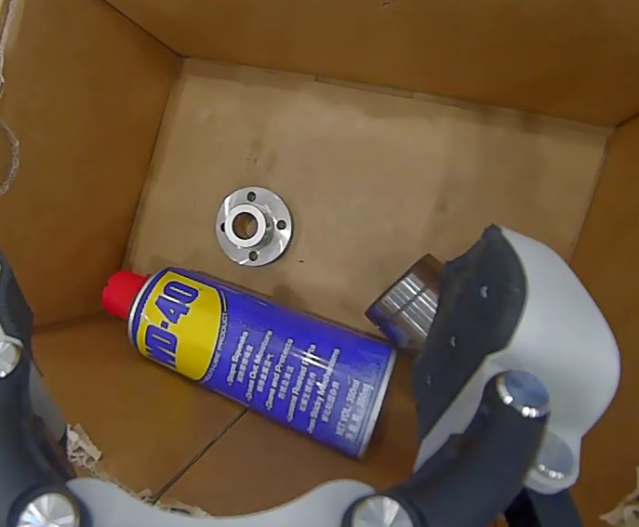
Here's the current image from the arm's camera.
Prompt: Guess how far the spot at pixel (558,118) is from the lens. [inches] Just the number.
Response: 10.7

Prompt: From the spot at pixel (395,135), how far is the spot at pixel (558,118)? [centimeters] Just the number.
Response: 9.3

